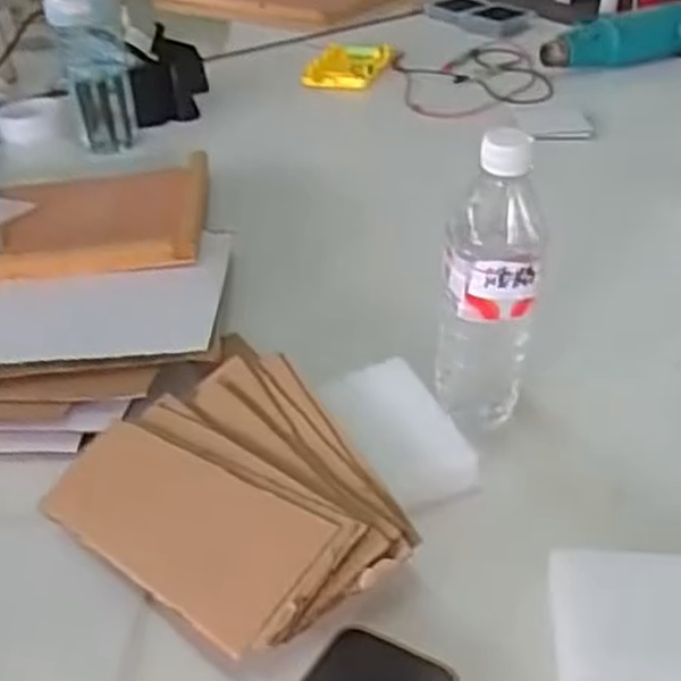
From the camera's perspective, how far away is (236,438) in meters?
0.609

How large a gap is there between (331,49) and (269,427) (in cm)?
94.0

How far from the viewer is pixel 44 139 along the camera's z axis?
1151 millimetres

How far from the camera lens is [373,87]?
4.214 ft

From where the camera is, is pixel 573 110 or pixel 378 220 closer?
pixel 378 220

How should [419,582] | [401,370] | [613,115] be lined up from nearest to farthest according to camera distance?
[419,582]
[401,370]
[613,115]

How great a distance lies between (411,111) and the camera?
1215 millimetres

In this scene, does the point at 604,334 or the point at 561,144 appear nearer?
the point at 604,334

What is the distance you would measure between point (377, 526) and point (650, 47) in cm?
102.0

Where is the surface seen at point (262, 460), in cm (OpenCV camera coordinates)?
(-5.2, 8.0, 58.2)

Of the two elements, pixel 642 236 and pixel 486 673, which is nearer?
pixel 486 673

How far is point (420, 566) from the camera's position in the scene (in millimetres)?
535

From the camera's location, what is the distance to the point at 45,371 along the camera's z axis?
0.677m

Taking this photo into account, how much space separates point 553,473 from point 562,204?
0.409 meters

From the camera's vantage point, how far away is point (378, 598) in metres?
0.514

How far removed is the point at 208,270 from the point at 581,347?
338mm

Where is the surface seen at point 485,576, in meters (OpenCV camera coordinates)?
(0.088, 0.144, 0.529)

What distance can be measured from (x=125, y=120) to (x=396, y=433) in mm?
731

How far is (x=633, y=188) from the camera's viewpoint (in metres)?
0.964

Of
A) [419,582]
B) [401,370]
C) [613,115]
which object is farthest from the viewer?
[613,115]

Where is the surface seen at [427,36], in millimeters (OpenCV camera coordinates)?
(141, -491, 1444)

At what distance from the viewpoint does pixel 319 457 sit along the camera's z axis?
0.579 m

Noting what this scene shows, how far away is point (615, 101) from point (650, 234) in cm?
35.8
